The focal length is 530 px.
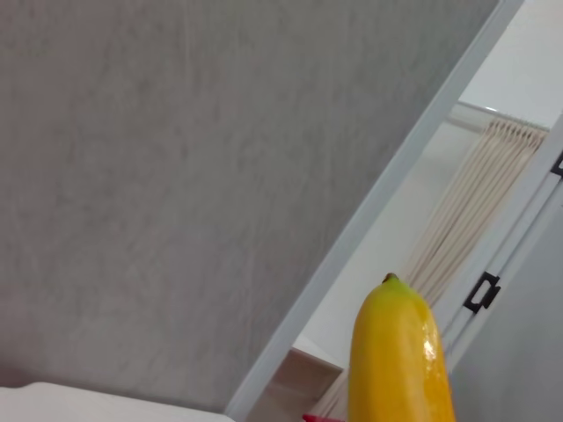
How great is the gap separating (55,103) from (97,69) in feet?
0.158

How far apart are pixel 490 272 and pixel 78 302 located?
64.4 cm

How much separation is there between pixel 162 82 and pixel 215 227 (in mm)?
188

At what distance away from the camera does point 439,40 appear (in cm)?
66.2

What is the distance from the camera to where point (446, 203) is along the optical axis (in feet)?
4.234

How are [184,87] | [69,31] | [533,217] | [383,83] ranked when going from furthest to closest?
[533,217] > [383,83] > [184,87] > [69,31]

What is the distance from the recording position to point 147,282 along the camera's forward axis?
62.8 cm

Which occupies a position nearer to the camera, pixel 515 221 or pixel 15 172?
pixel 15 172

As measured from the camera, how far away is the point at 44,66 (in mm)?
462

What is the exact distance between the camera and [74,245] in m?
0.555

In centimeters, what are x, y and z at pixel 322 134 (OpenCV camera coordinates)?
(5.8, -9.7, 66.2)

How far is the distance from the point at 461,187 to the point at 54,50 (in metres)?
1.037

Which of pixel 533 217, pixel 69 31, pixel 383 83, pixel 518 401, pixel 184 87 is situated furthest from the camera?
pixel 518 401

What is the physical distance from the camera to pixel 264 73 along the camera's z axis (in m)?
0.587

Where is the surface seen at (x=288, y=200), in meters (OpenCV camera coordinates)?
(0.017, -0.016, 0.685)

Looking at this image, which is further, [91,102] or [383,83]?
[383,83]

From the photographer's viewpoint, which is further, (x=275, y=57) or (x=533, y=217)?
(x=533, y=217)

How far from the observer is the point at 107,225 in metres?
0.570

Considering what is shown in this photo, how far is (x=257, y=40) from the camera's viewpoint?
0.568 meters

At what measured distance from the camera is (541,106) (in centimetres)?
128.7

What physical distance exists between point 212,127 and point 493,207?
0.857 meters

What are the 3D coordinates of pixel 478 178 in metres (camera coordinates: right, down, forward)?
(0.475, -0.083, 1.266)

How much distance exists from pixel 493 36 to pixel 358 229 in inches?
11.72
